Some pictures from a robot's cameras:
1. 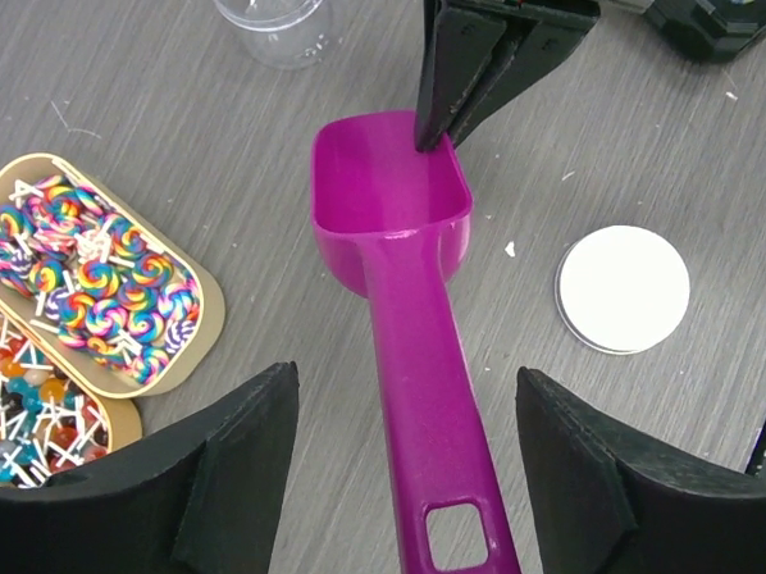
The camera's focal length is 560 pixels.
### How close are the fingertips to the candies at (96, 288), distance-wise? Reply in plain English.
Looks like 31.4cm.

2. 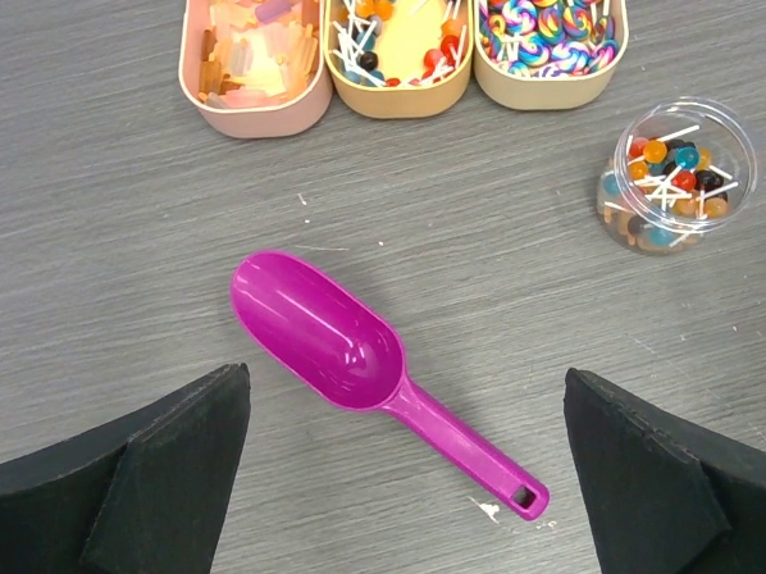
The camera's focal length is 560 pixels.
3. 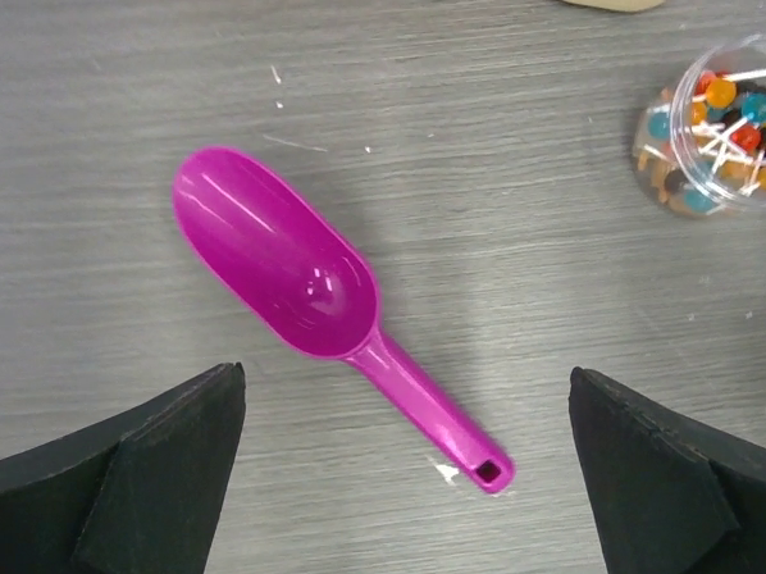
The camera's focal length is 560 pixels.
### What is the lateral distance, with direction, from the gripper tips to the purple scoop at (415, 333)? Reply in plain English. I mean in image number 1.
Best guess: 0.3cm right.

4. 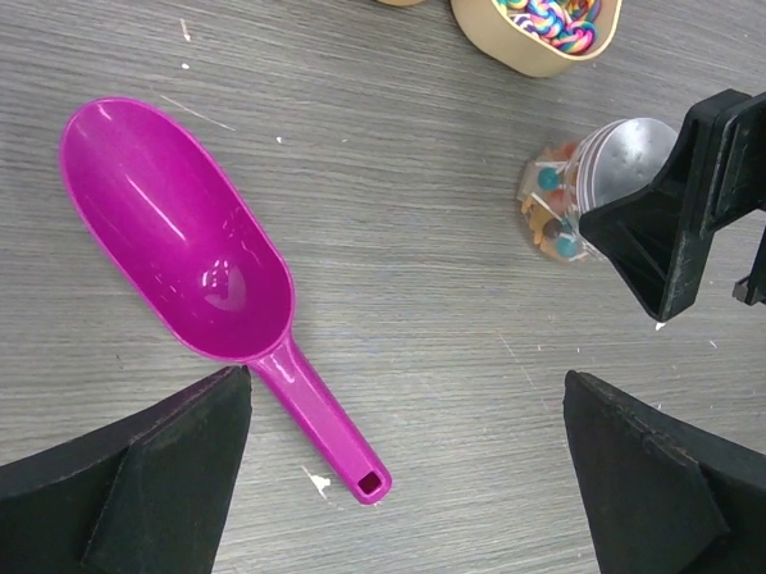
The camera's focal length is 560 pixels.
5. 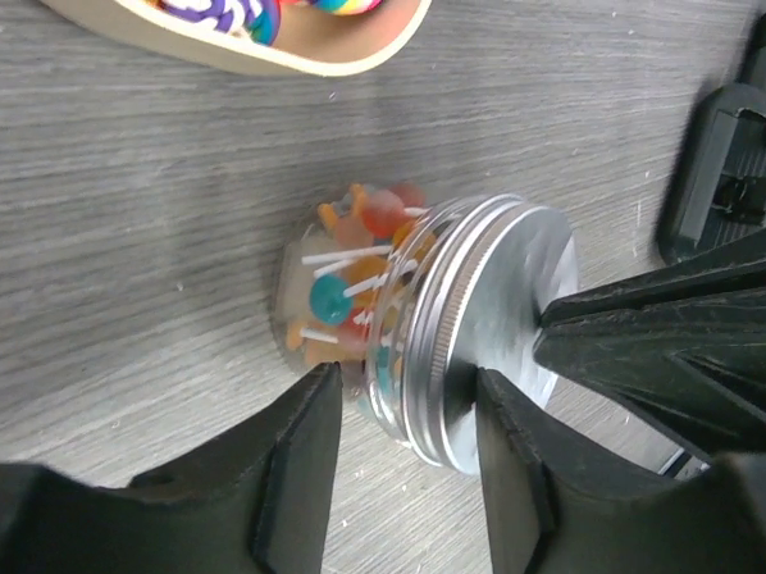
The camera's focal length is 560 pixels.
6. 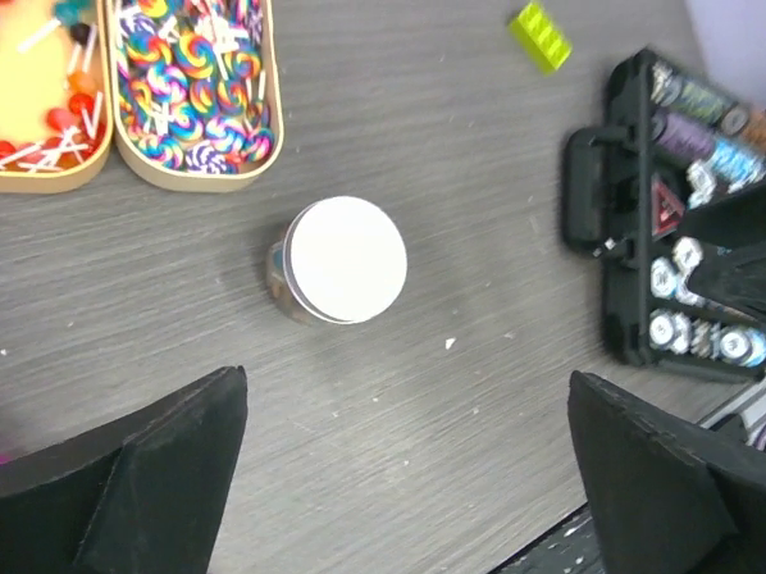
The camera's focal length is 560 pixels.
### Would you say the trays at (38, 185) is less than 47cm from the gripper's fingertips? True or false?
true

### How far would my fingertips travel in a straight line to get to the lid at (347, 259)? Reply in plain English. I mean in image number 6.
Something like 22.1cm.

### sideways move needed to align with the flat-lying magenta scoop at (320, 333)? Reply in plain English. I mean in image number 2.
That's 5.5cm left.

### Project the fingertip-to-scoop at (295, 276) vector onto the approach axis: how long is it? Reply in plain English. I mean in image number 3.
11.8cm.

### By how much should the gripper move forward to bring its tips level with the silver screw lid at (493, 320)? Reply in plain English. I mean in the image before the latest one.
That'd be 1.0cm.

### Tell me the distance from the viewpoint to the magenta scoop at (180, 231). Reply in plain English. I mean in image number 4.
It's about 24.2cm away.

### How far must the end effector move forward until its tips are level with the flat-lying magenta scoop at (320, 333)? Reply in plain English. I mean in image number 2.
Estimated 12.6cm.

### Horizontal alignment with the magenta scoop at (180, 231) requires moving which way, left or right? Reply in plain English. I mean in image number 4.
Easy: left.

